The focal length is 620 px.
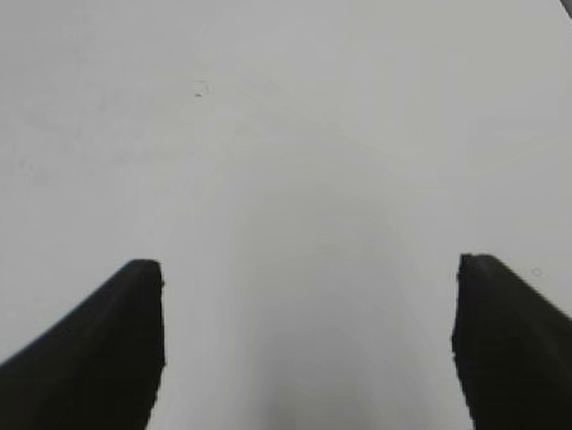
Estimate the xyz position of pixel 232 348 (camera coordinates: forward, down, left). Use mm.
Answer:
(340, 71, 28)

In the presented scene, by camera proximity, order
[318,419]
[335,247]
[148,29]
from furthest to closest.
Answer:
1. [148,29]
2. [335,247]
3. [318,419]

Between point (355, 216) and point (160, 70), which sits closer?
point (355, 216)

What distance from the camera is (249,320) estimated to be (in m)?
0.35

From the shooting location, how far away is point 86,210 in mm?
392

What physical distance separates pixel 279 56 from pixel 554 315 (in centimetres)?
38.9

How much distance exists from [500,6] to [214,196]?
0.898ft

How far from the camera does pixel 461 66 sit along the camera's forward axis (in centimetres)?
44.0

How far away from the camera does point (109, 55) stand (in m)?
0.46

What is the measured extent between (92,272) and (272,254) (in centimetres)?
10.3

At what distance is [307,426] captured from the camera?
31.6 cm

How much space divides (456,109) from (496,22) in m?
0.10

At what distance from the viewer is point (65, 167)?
0.41 m

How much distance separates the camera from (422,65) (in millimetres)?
443

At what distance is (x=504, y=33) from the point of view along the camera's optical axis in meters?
0.46

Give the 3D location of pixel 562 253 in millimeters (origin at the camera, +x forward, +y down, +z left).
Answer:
(355, 22, -160)

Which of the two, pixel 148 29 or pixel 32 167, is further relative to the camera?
pixel 148 29

